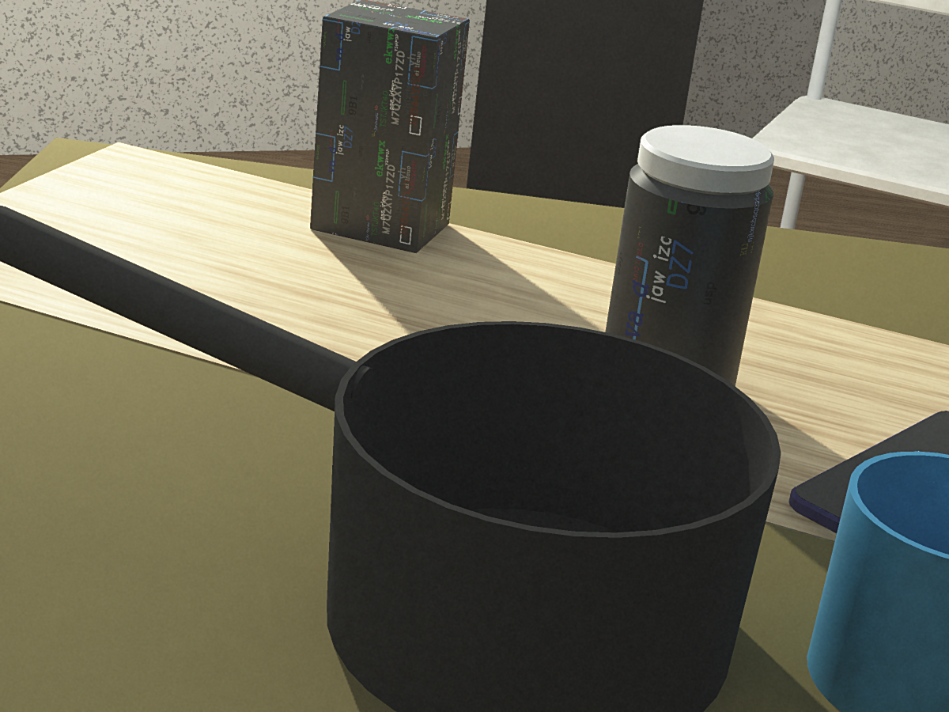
how much deeper in the frame is the surface at column 228, row 456 than the mug at column 888, row 590
Give it in cm.
Answer: 16 centimetres
Check the photo: how much farther is the box at column 387, row 123 than the pot at column 509, row 456 (cm)?
Answer: 26 centimetres
Identify whichever of the jar at column 692, row 244 and the surface at column 875, row 208 lies farther from the camera.
Answer: the surface at column 875, row 208
Which of the surface at column 589, row 206 and the surface at column 457, row 459 is at the greater distance from the camera?
Answer: the surface at column 589, row 206
What distance is the surface at column 550, row 466 from the camera at (cm)?
Answer: 68 centimetres
Find the depth of the surface at column 39, row 457. Give it in cm.
Answer: 70 centimetres
Quick check: how far is the pot at column 509, row 456 from the mug at column 888, row 590 (cm)?
Answer: 19 centimetres
I want to know how far the surface at column 14, row 639 is from the camera. Give it in cm.
Answer: 58 centimetres
